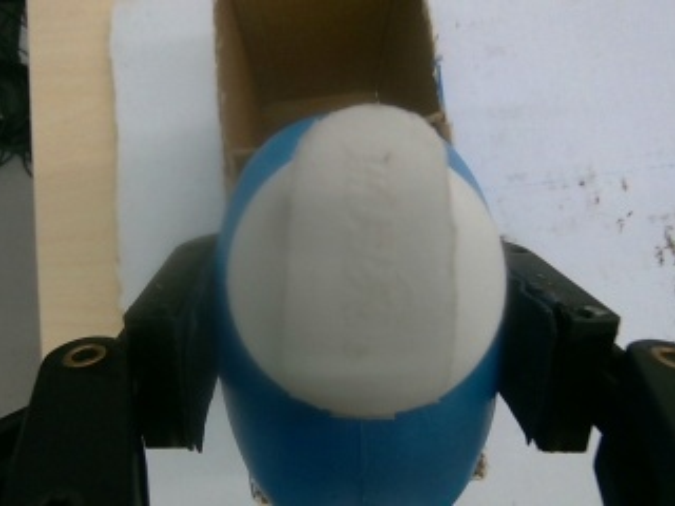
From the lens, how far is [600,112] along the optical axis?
0.376m

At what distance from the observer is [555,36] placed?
383 mm

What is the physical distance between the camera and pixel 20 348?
39.76 inches

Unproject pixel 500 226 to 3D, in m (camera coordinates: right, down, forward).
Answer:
(0.126, -0.020, 0.364)

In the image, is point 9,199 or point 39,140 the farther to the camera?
point 9,199

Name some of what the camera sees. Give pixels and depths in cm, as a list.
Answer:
- bottle (363, 317): 6.9 cm

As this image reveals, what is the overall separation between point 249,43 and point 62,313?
27.2cm

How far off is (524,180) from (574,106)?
0.073 metres

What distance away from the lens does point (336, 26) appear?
0.289 meters

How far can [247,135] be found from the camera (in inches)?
10.43

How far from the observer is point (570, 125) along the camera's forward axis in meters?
0.374

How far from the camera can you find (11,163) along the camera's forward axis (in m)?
1.055

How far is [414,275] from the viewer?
68mm

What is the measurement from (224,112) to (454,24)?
260mm

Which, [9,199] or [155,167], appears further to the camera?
[9,199]

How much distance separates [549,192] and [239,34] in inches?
10.14

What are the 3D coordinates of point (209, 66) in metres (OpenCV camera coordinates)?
(-0.110, -0.160, 0.385)
